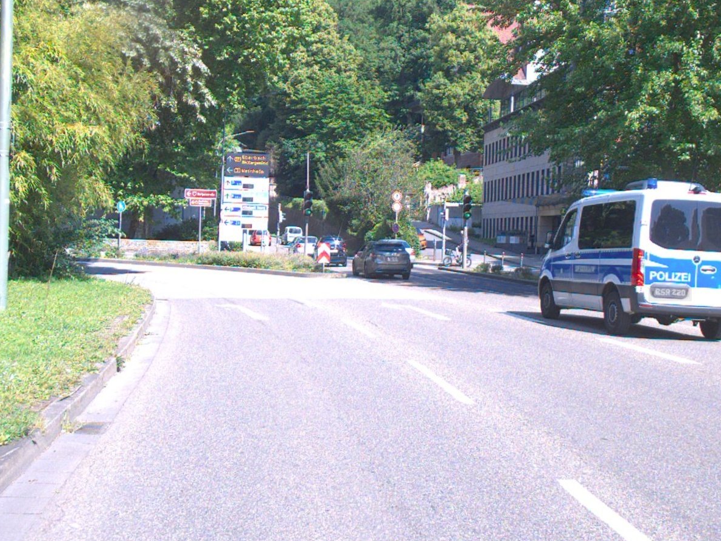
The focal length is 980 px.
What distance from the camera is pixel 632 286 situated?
1593cm

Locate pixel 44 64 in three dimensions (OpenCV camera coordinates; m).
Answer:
(-6.96, -4.32, 21.27)

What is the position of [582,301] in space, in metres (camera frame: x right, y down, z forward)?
(4.05, 0.54, 18.19)

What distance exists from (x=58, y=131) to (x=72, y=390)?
14078 mm

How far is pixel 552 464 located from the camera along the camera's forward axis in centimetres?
681

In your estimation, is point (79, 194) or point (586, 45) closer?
point (79, 194)

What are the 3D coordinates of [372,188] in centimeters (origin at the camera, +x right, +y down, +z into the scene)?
(73, -509, 6356)

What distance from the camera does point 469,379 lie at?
35.1 feet

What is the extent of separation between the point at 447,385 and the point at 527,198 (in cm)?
6016

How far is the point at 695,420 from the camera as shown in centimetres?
849

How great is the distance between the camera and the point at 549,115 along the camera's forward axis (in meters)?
30.9

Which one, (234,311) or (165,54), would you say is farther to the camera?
(165,54)

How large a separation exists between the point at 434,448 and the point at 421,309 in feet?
46.0

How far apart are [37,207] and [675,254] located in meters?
14.1

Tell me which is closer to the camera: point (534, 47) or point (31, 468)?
point (31, 468)

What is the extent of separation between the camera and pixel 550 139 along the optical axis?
30.7 meters

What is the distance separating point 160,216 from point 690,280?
2353 inches

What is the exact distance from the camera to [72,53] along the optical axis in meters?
22.7

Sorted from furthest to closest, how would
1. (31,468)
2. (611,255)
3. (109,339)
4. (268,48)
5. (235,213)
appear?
(268,48), (235,213), (611,255), (109,339), (31,468)

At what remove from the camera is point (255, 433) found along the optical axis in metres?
7.57

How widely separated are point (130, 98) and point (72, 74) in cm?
345

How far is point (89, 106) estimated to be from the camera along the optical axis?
23.5 metres

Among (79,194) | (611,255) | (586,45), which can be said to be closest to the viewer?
(611,255)
